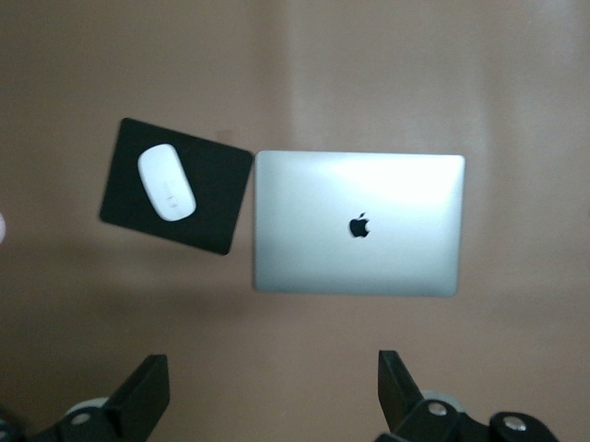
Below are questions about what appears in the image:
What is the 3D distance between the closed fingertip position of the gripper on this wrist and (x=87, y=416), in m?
0.080

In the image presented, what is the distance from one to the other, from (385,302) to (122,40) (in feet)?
1.807

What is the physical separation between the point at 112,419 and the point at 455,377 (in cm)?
56.4

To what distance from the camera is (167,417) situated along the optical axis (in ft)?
1.863

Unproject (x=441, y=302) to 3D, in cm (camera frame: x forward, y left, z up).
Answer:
(54.2, -21.8, -11.8)

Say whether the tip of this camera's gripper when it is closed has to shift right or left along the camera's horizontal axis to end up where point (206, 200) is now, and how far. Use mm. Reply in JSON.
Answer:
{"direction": "left", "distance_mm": 127}

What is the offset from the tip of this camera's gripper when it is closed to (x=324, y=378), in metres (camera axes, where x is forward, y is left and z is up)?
(0.392, -0.053, -0.179)

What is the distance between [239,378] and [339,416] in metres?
0.170

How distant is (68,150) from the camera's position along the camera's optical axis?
532 millimetres

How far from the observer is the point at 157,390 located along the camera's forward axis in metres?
0.138

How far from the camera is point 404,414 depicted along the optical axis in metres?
0.113

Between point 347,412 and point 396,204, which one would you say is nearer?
point 396,204

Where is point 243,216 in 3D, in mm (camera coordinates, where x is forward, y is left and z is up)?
(536, 81, 12)

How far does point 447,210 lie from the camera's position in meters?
0.522

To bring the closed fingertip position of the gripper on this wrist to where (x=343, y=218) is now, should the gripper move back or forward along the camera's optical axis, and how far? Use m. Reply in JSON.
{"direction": "forward", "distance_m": 0.362}

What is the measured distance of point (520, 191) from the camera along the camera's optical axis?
524mm

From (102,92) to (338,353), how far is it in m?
0.529

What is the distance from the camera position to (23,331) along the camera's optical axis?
560 millimetres

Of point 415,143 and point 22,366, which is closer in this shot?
point 415,143

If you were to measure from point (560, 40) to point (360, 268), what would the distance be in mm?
431

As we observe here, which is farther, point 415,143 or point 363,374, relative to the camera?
point 363,374

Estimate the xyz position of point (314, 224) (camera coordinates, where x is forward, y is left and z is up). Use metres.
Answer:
(0.528, -0.025, 0.001)

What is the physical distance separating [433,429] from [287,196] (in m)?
0.444

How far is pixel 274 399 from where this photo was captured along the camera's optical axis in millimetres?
561

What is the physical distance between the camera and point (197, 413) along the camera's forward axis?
1.857 feet
